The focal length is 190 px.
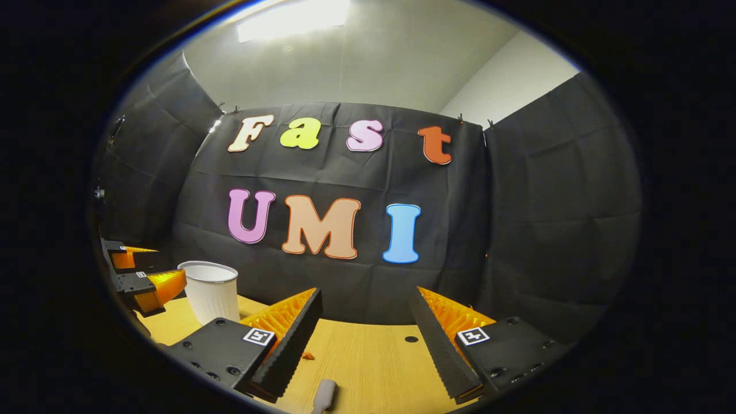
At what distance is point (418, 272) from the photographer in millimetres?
700

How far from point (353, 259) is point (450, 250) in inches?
15.60

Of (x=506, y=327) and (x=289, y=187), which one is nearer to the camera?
(x=506, y=327)

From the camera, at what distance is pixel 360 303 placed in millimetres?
685

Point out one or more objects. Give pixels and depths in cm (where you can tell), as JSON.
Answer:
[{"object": "broom handle", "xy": [325, 395]}, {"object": "bin", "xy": [210, 290], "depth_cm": 31.8}, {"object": "orange scrap", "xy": [307, 356], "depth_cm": 36.5}, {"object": "desk", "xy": [368, 368]}]

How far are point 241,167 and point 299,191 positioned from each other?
404 mm

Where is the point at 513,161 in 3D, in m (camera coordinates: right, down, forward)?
(0.697, -0.337, 0.633)

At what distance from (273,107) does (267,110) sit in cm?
4.0

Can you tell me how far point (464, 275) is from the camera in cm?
70.8

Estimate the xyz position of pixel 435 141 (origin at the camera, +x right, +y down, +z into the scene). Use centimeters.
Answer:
(35.2, -46.1, 80.0)

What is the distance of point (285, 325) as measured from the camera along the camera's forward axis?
0.284ft

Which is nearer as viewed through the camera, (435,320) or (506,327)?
(506,327)

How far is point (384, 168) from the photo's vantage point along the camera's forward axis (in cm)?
76.7

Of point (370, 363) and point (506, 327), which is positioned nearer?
point (506, 327)

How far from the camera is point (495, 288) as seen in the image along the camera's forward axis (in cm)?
62.2

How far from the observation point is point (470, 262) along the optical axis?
0.717 meters

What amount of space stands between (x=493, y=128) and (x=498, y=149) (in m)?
0.175

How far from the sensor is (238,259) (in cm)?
71.7
